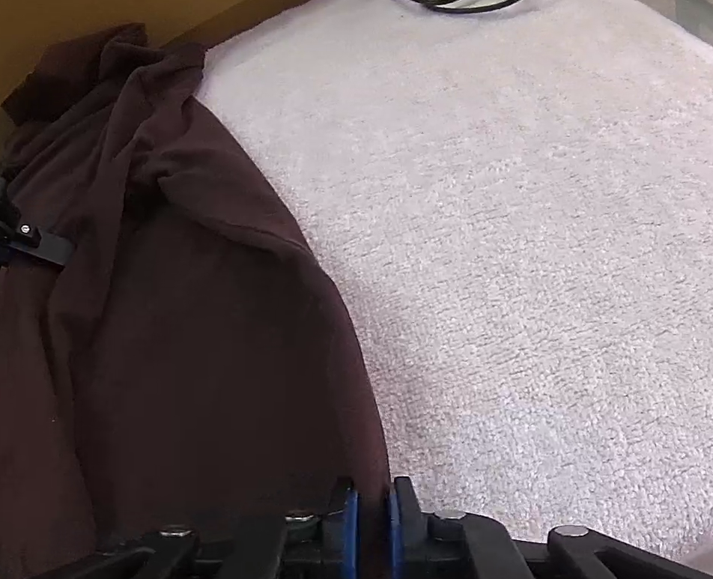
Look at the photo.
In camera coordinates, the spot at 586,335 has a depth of 17.0 cm.
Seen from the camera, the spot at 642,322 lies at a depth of 16.5 cm.
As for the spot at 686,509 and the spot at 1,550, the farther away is the spot at 1,550.
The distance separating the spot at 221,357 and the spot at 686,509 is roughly 16.8 cm.
